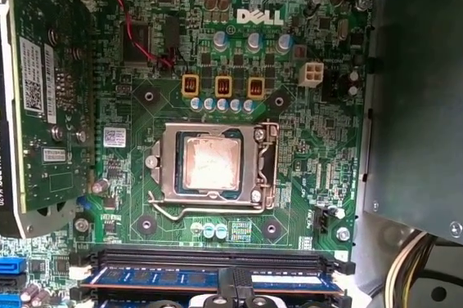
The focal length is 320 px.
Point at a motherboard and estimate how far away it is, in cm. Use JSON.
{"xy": [191, 122], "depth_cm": 18.3}
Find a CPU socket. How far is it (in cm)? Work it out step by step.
Location: (215, 167)
Edge pixels: (150, 171), (276, 171)
Apparent size = 276 − 150 = 126 px
Actual size ≈ 7.3 cm
Depth = focal length × actual size ÷ apparent size = 320 × 7.3 ÷ 126 = 18.5 cm
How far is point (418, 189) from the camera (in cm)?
15.1
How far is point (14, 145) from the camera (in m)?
0.12
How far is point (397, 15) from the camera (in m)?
0.17
